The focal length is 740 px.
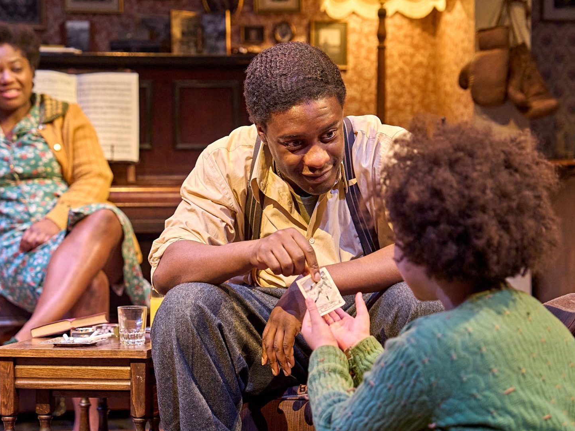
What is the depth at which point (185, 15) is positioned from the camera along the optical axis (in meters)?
4.45

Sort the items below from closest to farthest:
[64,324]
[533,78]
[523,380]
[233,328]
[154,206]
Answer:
[523,380], [233,328], [64,324], [154,206], [533,78]

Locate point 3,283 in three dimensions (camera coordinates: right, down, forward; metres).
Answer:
(-1.29, 0.31, 3.36)

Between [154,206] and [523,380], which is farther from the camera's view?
[154,206]

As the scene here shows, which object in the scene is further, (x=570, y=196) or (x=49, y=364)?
(x=570, y=196)

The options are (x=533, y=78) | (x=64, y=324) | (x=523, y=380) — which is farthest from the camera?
(x=533, y=78)

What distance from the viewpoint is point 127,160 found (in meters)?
4.07

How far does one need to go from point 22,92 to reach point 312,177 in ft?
6.86

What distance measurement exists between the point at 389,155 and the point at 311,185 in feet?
1.90

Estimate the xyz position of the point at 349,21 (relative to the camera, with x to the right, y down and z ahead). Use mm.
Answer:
(437, -1369, 5257)

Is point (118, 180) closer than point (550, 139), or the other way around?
point (118, 180)

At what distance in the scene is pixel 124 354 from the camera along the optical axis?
2086 millimetres

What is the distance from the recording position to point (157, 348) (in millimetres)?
1859

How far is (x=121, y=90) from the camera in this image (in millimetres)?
4075

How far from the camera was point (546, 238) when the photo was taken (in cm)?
136

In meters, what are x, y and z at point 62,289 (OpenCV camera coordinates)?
(-0.94, 0.31, 3.07)

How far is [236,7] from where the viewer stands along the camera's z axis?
176 inches

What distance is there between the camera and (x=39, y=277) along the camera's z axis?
3.26 meters

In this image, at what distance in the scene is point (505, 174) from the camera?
1297mm

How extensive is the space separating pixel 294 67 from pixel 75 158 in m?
1.87

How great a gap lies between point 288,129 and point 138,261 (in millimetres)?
1668

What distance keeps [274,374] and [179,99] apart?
267cm

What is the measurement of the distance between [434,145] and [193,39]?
3.33m
